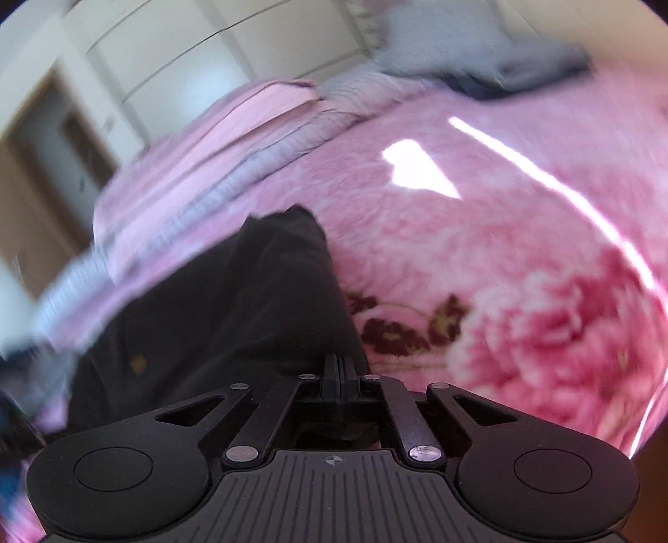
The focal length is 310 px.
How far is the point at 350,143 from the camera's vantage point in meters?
0.63

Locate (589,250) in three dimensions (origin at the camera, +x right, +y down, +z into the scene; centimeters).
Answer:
(17.5, -2.6, 16.1)

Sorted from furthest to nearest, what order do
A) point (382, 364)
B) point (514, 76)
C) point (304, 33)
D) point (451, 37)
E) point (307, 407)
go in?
point (304, 33) > point (451, 37) > point (514, 76) > point (382, 364) > point (307, 407)

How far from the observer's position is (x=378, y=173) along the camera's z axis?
0.45 m

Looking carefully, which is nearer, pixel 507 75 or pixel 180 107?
pixel 507 75

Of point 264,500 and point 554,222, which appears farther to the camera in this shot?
point 554,222

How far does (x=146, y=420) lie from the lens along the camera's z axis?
0.200 ft

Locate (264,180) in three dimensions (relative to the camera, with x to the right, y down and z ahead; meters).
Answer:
(-0.181, -0.266, 0.722)

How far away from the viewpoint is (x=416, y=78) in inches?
27.78

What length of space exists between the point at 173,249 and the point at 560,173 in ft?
2.59

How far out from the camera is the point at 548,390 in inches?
4.78

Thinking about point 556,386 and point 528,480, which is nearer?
point 528,480

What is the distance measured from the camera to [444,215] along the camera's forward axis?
280 millimetres

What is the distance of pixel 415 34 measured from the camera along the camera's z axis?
25.50 inches

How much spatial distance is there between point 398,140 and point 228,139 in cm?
38.6

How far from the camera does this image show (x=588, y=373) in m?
0.11

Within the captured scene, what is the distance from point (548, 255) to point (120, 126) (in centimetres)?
263.7

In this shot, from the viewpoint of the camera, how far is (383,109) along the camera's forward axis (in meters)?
0.72

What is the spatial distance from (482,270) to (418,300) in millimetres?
53

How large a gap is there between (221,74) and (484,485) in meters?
2.49

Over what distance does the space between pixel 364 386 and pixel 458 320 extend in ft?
0.35

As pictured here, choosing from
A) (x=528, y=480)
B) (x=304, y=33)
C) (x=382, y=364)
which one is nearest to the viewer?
(x=528, y=480)

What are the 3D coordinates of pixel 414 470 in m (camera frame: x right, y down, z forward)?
(0.016, 0.037, 0.053)
